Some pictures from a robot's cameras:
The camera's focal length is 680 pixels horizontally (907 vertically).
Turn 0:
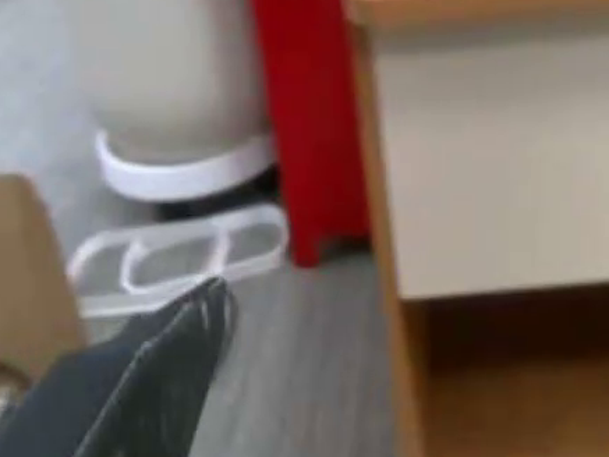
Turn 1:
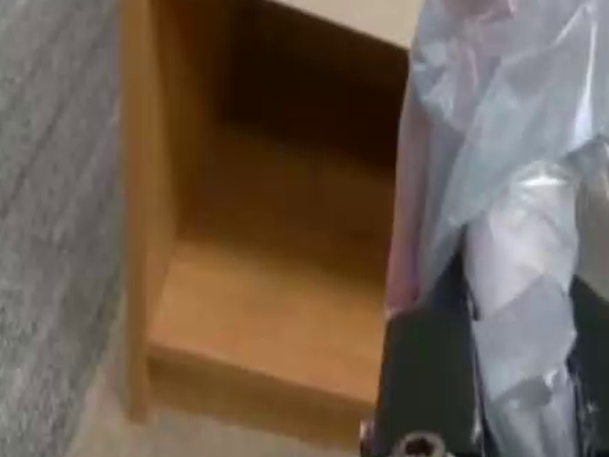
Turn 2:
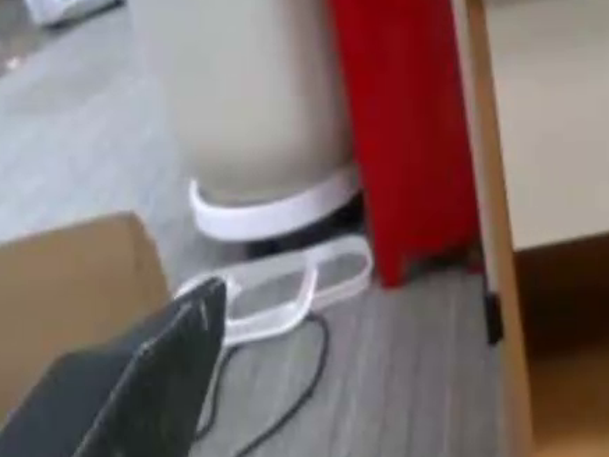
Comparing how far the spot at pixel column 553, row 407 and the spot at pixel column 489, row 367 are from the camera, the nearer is the spot at pixel column 553, row 407.
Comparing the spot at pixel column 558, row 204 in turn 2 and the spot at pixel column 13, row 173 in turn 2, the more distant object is the spot at pixel column 13, row 173 in turn 2.
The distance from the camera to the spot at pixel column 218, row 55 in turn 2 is 108.4 cm.
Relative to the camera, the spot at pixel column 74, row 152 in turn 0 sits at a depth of 153.0 cm.
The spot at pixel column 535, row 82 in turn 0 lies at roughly 38.9 cm from the camera.
